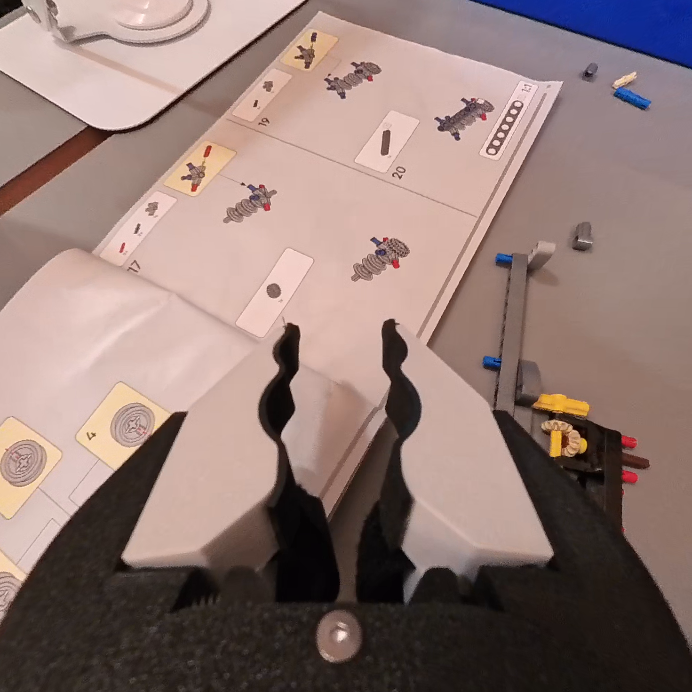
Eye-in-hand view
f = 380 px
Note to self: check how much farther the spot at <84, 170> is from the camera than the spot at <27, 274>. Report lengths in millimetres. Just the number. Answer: 34
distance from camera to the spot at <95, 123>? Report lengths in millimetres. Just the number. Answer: 268
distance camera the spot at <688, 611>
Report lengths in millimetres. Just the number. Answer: 146
